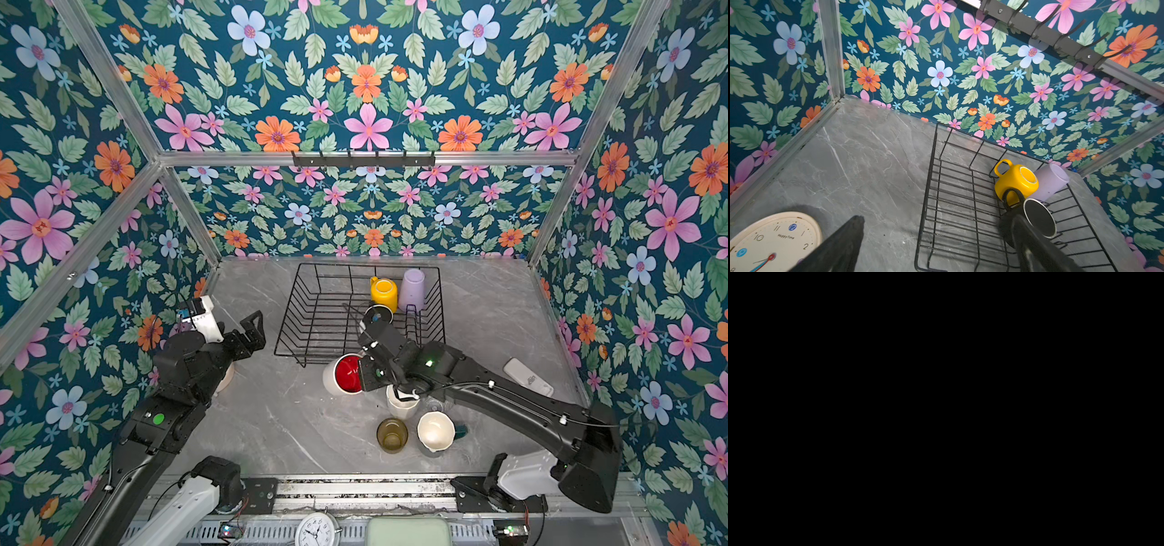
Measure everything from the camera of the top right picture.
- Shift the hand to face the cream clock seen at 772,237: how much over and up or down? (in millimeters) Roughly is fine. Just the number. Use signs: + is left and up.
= (272, -161)
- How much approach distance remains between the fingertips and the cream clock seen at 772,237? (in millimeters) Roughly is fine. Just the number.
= 95
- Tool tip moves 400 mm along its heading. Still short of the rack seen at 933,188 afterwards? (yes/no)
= no
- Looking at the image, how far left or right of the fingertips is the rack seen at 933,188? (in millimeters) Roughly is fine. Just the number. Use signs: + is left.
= 9
